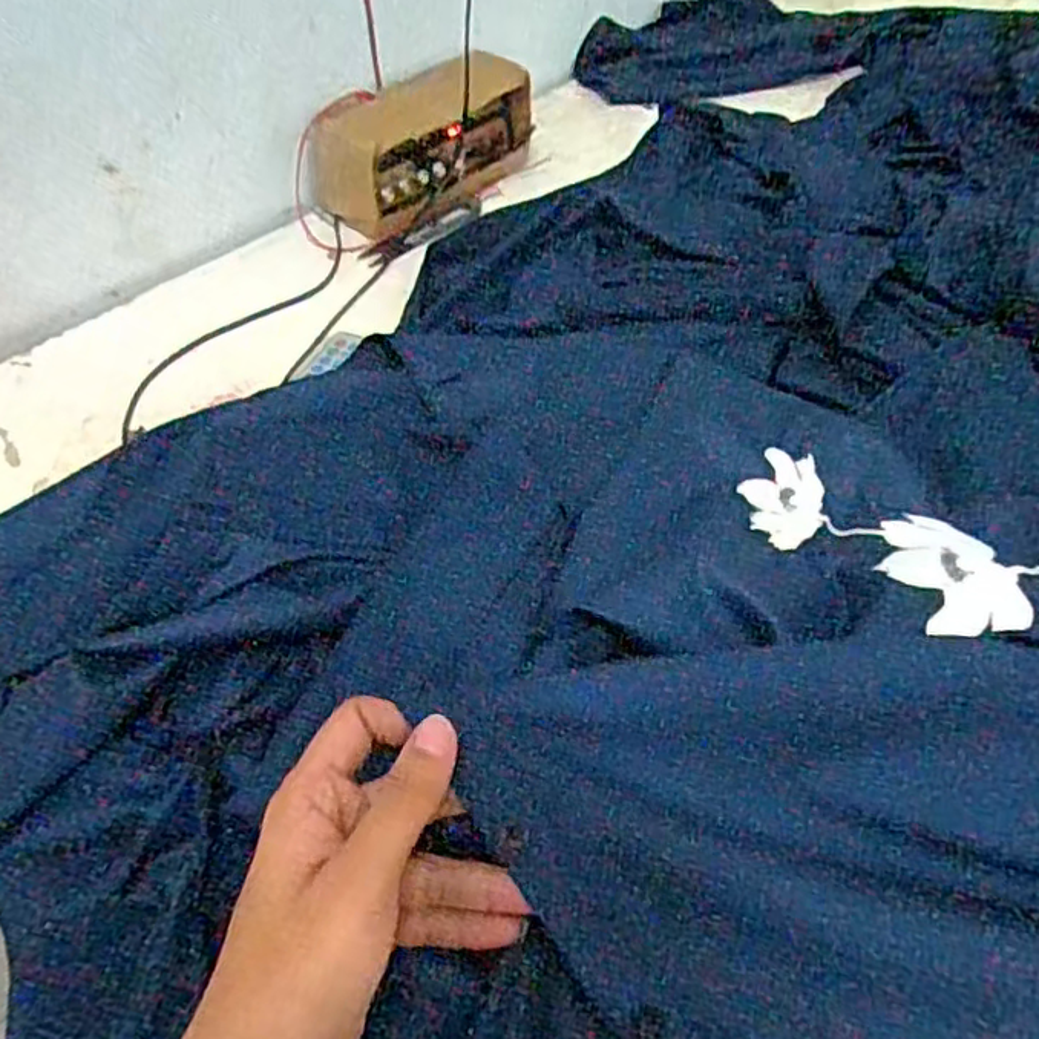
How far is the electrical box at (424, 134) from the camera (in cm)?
70.9
